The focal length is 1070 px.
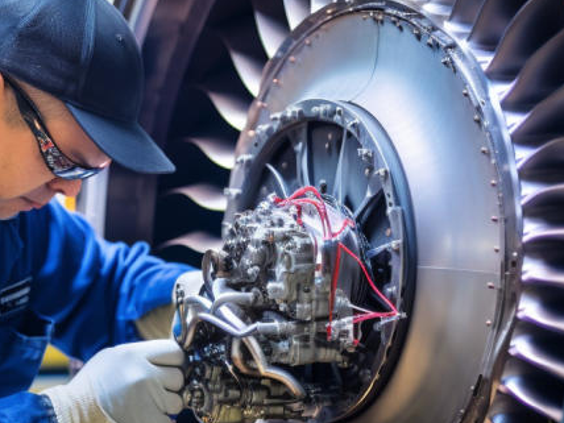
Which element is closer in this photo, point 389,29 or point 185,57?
point 389,29

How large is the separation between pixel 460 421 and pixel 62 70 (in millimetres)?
778

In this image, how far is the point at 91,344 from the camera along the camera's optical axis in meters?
2.27

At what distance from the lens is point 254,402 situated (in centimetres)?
168

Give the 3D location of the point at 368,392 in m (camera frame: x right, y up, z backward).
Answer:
(0.13, -0.28, -1.68)

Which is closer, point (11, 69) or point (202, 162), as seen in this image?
point (11, 69)

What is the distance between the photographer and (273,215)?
1739mm

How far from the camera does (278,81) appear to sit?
2.08m

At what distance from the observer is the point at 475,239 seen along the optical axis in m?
1.51

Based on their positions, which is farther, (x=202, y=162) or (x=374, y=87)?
(x=202, y=162)

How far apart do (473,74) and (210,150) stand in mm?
884

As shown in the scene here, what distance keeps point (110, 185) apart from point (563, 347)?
1153mm

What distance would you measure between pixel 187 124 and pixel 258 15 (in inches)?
13.0

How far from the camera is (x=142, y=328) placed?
7.19ft

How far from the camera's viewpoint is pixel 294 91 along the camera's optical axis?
2.02 metres

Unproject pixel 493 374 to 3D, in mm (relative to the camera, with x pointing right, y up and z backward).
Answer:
(284, -220, -1463)

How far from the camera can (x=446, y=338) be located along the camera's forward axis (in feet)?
5.11

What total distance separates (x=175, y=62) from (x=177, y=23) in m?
0.09

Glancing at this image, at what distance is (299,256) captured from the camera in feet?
5.34

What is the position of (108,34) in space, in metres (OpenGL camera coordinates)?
(-0.27, 0.28, -1.66)

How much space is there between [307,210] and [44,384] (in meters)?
3.09
